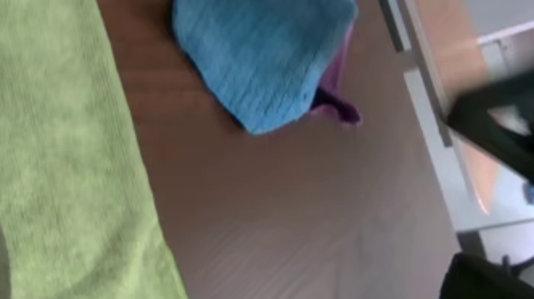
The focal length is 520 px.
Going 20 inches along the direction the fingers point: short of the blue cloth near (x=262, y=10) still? no
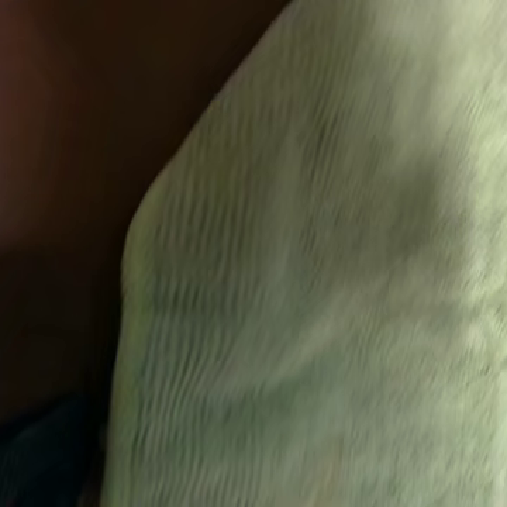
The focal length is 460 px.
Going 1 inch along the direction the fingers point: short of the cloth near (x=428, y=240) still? yes
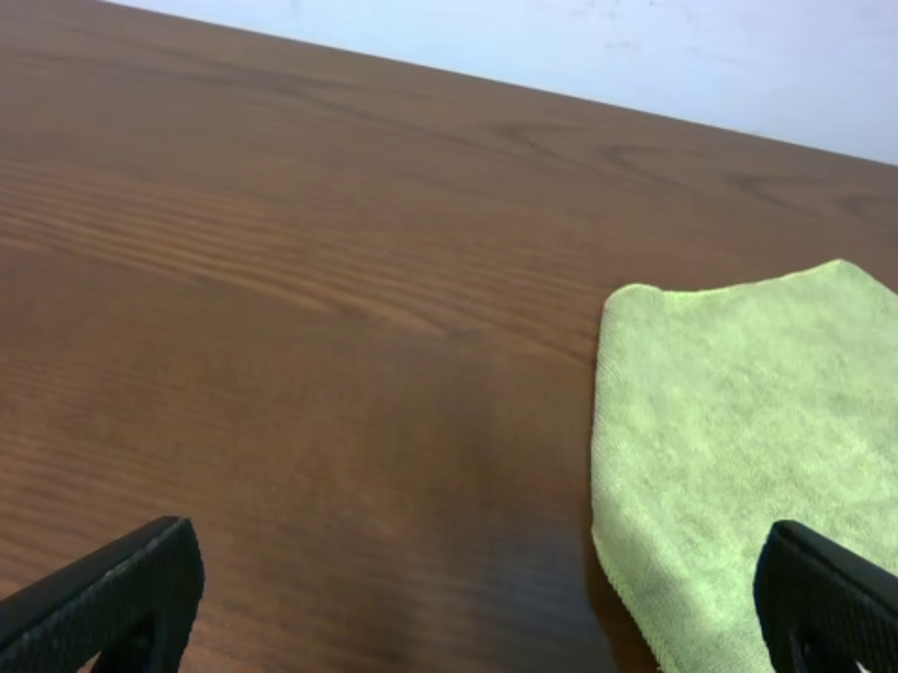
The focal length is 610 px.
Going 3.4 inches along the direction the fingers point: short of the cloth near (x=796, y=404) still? yes
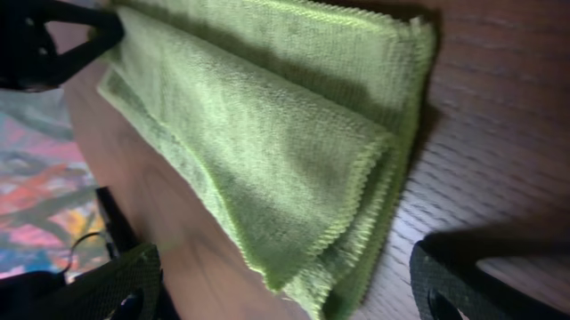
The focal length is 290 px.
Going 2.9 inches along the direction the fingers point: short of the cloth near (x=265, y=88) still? no
